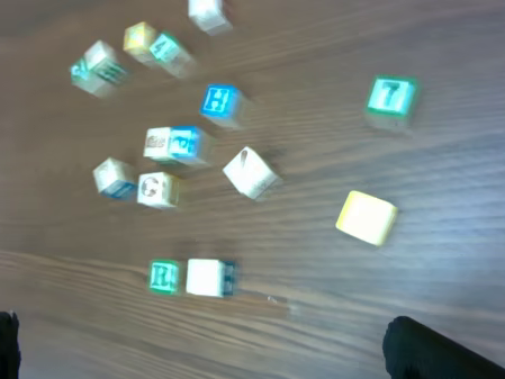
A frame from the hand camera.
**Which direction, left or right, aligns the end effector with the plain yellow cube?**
right

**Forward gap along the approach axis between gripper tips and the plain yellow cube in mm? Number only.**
154

